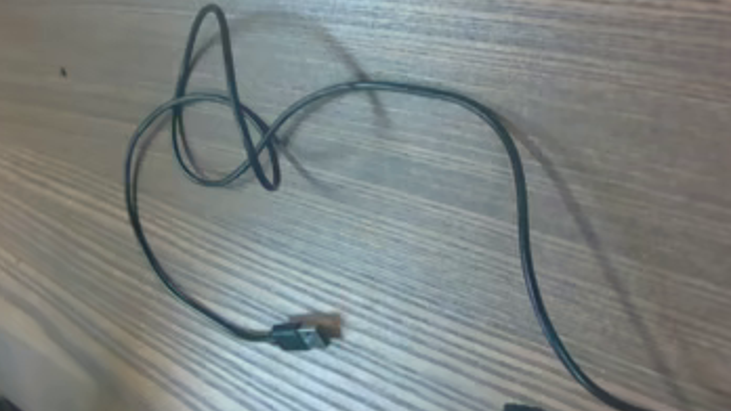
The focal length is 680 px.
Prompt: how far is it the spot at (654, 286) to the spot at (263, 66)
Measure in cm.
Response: 19 cm.

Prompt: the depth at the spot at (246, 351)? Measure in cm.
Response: 35 cm.

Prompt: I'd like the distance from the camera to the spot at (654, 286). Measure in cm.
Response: 25 cm.

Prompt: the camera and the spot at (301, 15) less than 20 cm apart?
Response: No.

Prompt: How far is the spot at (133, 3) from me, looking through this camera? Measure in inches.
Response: 14 in.

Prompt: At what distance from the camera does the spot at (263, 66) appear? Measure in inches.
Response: 12 in.

